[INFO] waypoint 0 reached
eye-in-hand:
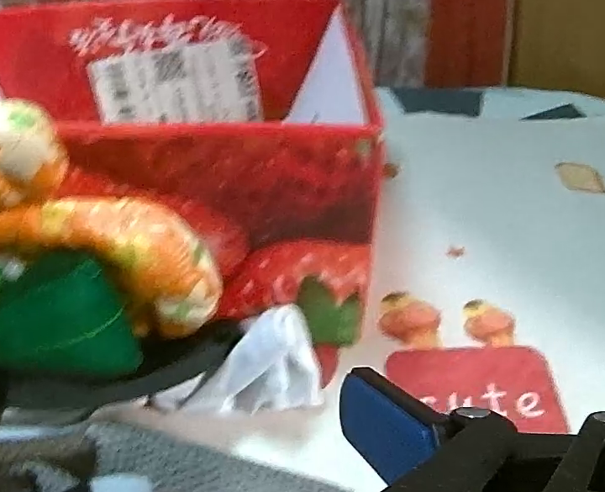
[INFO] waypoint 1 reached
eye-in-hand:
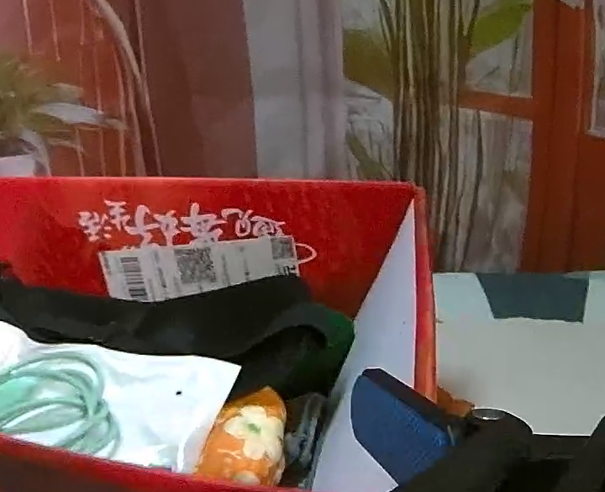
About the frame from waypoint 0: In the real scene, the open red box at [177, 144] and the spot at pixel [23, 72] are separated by 292 mm, point to point.
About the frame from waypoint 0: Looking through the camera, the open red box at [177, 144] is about 272 mm away.
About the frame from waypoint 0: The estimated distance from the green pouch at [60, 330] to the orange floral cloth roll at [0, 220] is 55 mm.
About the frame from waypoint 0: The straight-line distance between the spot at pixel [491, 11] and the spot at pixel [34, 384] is 687 mm.
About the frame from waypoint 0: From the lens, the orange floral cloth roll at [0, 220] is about 249 mm away.
